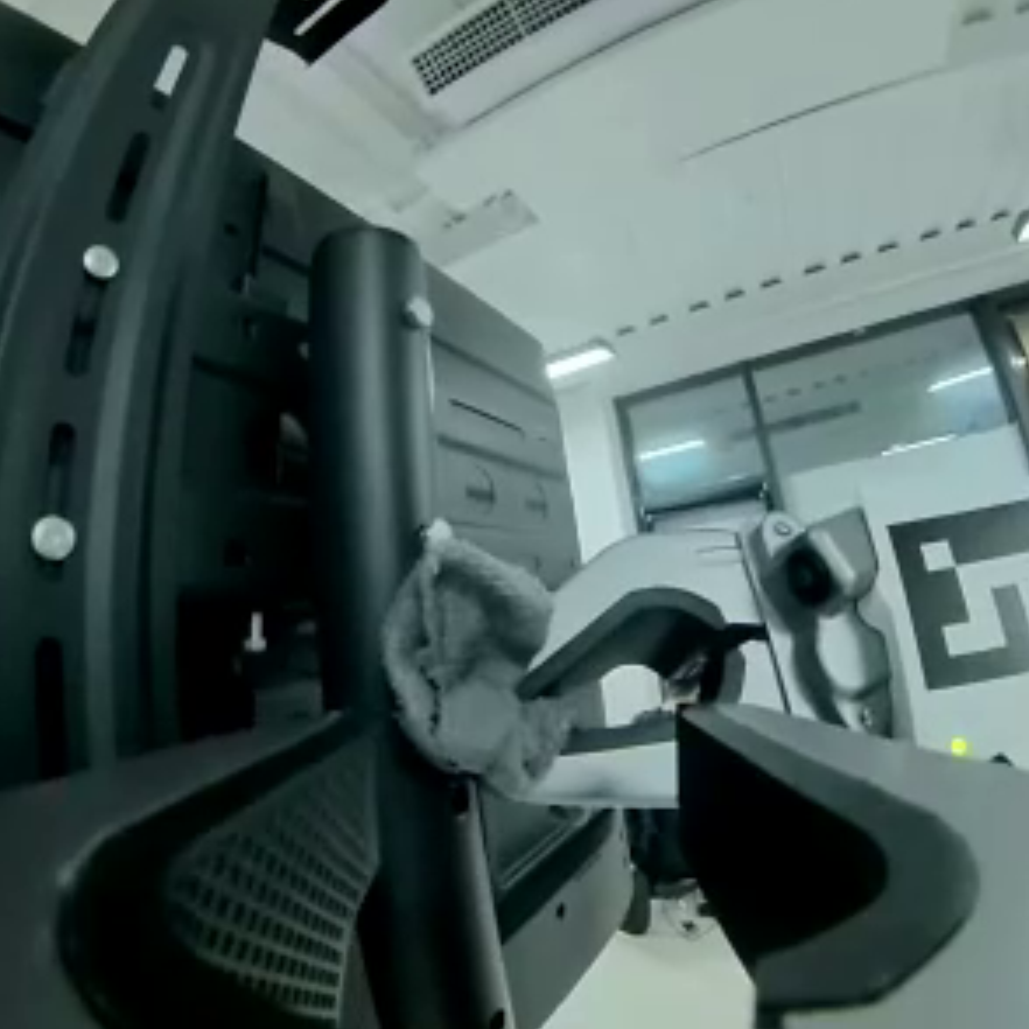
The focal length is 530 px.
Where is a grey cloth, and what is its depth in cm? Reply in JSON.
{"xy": [467, 628], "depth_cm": 14.4}
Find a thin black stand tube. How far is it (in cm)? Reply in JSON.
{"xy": [435, 946], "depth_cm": 14.0}
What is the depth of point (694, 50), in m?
1.176
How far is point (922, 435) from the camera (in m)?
3.018
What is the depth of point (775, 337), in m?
3.372
